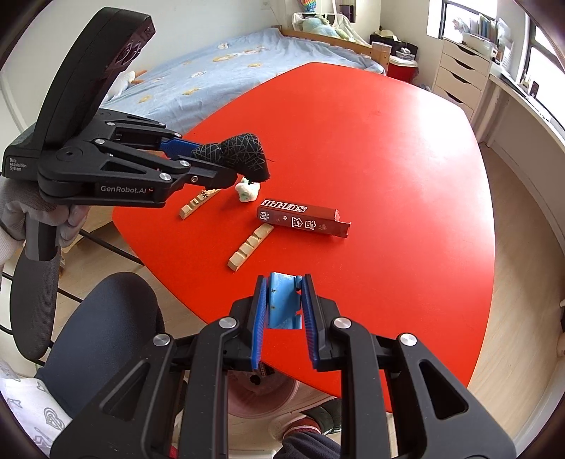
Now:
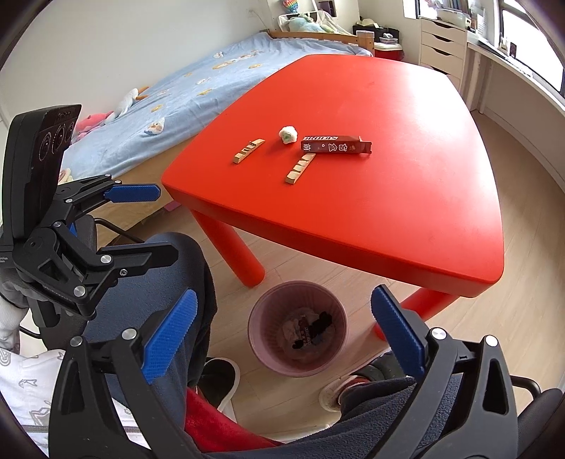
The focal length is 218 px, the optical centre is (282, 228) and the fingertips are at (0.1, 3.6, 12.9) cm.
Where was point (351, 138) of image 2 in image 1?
[324, 214]
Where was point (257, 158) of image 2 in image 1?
[207, 215]
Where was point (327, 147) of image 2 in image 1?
[290, 221]
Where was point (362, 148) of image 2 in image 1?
[336, 230]
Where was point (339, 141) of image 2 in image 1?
[307, 215]
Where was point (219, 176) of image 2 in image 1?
[161, 232]
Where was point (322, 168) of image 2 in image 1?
[277, 251]
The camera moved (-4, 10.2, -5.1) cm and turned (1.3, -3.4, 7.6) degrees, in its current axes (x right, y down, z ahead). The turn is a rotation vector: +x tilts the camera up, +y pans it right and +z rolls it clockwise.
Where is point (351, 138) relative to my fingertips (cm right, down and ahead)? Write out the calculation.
Same point in image 1: (324, 214)
Lens distortion: too large to triangulate
Depth by eye ≈ 25.8 cm
Right of the camera ≈ 9.1 cm
Down from the camera ≈ -11.8 cm
Offset = (right, down, depth) - fingertips = (9.1, -11.8, 25.8) - (0.1, 3.6, 12.9) = (9.0, -15.4, 12.9) cm
Would the fingertips close on that exact spot? no
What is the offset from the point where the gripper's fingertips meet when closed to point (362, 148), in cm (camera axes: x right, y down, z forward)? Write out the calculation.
Same point in image 1: (336, 230)
Lens distortion: too large to triangulate
Depth by eye ≈ 25.5 cm
Right of the camera ≈ 10.4 cm
Down from the camera ≈ -10.4 cm
Offset = (right, down, depth) - fingertips = (10.4, -10.4, 25.5) - (0.1, 3.6, 12.9) = (10.3, -14.0, 12.6) cm
Would the fingertips close on that exact spot? no
